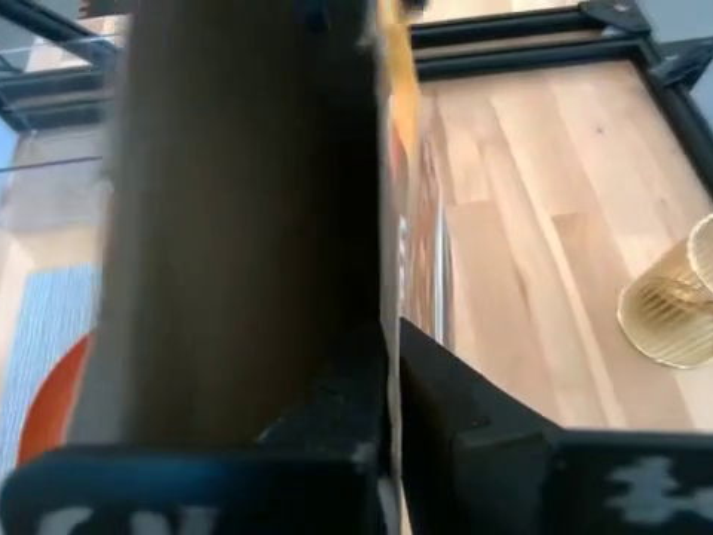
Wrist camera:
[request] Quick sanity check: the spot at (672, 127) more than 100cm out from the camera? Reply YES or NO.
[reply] NO
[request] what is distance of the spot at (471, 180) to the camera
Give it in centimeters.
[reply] 47cm
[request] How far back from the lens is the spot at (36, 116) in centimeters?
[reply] 50cm
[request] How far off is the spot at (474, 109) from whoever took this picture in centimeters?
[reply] 52cm
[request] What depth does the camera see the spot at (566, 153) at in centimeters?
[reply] 49cm
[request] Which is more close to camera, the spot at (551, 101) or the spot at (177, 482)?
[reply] the spot at (177, 482)
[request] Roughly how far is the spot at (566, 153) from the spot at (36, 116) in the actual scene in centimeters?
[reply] 56cm
